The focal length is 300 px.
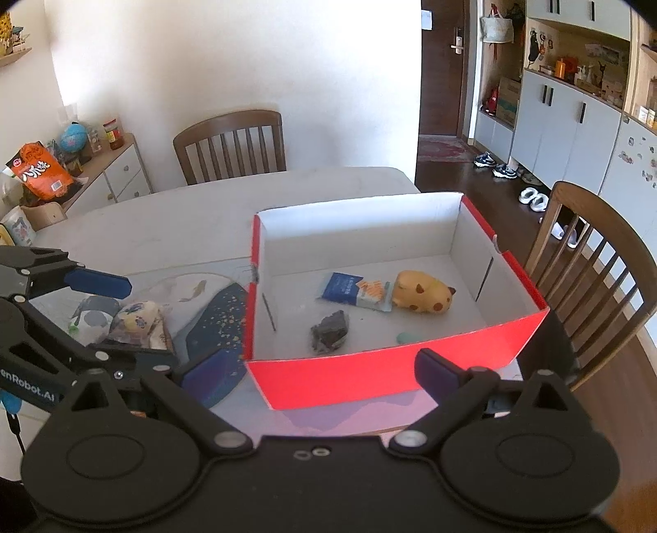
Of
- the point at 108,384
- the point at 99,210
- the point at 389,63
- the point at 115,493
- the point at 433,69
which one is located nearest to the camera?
the point at 115,493

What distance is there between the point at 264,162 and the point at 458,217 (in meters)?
0.969

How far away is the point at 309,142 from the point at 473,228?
992 mm

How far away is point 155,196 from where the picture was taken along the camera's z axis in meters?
0.625

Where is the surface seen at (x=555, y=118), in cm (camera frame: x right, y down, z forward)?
(149.3, -103.0, 131.1)

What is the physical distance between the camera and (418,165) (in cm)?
217.0

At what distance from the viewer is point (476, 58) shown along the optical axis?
1863 millimetres

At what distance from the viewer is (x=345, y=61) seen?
3.028ft

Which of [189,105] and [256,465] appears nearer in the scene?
[256,465]

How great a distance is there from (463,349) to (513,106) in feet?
7.942

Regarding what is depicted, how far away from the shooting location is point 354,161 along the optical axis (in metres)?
1.238

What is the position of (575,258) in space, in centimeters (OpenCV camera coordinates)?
(67.5, -5.6, 60.5)

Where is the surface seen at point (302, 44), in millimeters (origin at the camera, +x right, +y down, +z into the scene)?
(-66, -851, 867)

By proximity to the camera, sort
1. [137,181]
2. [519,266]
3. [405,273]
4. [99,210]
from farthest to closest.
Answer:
1. [137,181]
2. [99,210]
3. [405,273]
4. [519,266]

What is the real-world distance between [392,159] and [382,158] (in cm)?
4.7

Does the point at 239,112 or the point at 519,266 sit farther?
the point at 239,112

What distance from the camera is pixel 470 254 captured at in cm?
35.0

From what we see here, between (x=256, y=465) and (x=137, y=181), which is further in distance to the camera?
(x=137, y=181)

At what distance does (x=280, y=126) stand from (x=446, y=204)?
0.889 m

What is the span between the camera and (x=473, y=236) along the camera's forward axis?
33.7cm

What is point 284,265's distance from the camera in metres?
0.395

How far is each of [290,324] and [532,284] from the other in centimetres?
26.4

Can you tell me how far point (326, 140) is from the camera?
116.1 cm
